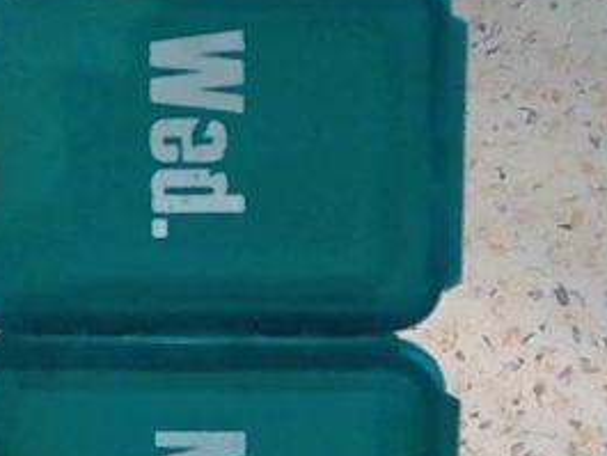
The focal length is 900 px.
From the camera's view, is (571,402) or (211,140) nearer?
(211,140)

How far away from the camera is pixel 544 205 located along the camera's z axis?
21.9 centimetres

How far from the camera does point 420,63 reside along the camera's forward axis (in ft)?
0.23

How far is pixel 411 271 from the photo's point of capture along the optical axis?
0.07 m

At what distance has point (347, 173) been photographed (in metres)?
0.07

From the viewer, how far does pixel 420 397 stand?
71mm

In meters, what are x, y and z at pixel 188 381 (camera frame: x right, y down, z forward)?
(-0.009, 0.012, 0.068)

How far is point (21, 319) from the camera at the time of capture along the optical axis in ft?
0.23

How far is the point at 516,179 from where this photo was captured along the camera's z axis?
22.5 cm

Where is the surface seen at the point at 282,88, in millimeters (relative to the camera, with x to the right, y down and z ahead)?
(-2, -10, 67)

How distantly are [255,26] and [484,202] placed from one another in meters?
0.17

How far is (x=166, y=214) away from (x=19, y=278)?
13 mm

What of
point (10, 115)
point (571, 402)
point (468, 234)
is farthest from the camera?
point (468, 234)

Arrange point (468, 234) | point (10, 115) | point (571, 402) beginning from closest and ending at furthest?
point (10, 115), point (571, 402), point (468, 234)

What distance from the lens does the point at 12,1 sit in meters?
0.07

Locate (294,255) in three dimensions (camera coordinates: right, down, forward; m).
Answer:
(-0.001, 0.002, 0.069)

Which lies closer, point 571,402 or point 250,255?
point 250,255

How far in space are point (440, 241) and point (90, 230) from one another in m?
0.03

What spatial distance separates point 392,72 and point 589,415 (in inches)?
5.98

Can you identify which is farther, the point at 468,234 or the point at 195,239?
the point at 468,234

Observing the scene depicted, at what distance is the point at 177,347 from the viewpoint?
0.229 ft

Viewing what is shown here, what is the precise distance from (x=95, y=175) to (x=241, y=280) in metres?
0.01

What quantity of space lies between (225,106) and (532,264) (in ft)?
0.53
